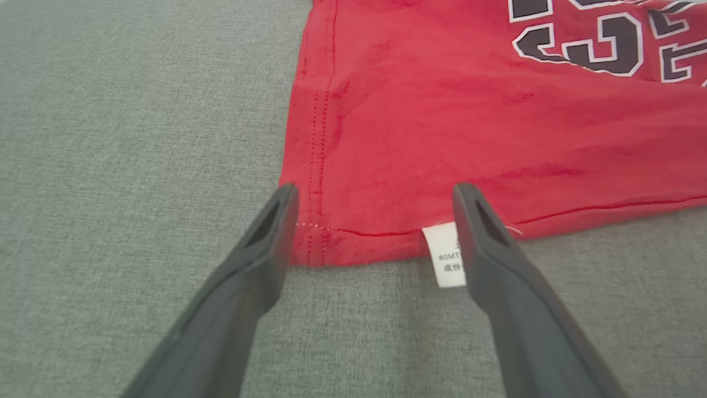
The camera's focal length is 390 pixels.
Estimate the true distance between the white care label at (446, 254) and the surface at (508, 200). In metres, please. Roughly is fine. about 0.05 metres
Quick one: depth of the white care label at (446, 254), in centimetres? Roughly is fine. about 14 centimetres
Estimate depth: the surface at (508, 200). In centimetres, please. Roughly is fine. about 17 centimetres
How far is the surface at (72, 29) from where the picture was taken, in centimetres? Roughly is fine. about 26 centimetres
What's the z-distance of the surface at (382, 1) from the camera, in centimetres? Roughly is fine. about 27 centimetres
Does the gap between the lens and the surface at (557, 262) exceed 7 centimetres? yes
